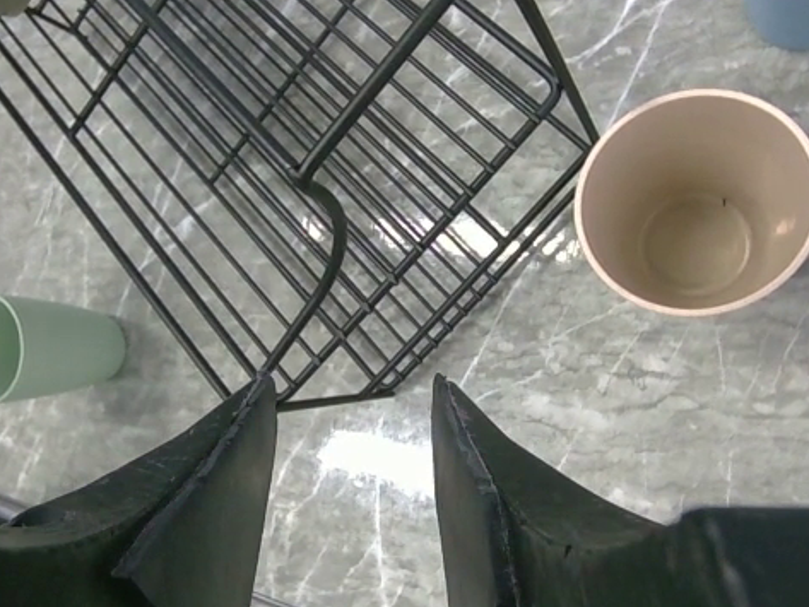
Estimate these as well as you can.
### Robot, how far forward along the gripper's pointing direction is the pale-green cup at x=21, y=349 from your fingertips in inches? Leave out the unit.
7.3

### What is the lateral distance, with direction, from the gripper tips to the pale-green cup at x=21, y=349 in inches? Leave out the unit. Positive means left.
+9.2

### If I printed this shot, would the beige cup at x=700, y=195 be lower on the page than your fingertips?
no

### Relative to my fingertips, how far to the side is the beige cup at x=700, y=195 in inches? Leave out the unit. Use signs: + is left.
-7.2

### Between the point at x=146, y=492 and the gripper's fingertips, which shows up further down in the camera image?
the point at x=146, y=492

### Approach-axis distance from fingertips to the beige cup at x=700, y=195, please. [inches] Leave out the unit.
8.0

